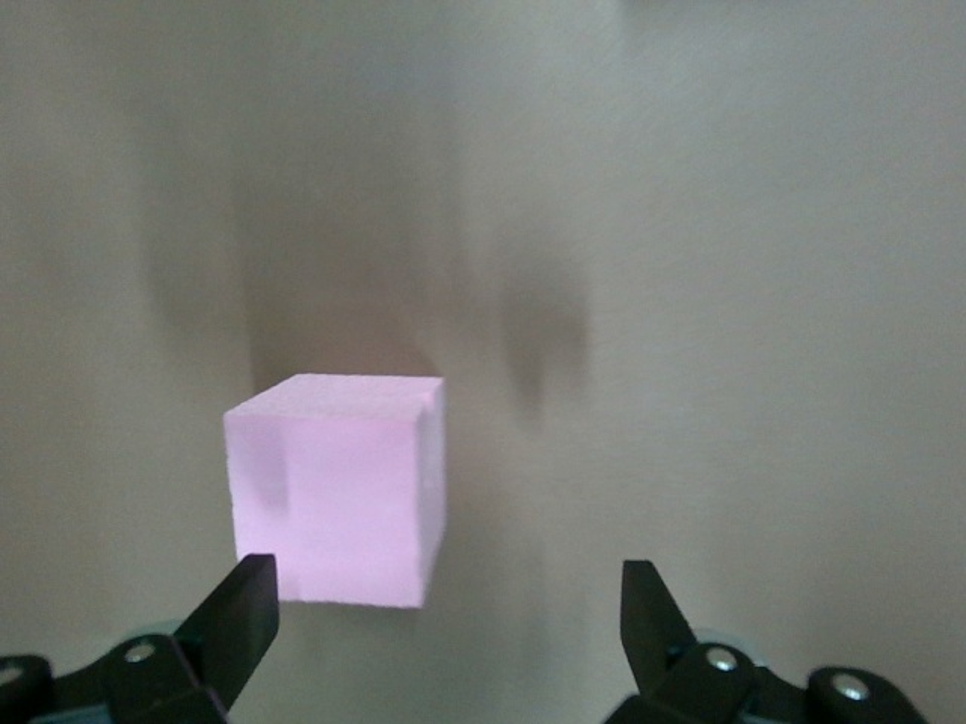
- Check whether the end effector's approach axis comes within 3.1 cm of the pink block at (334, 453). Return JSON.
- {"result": false}
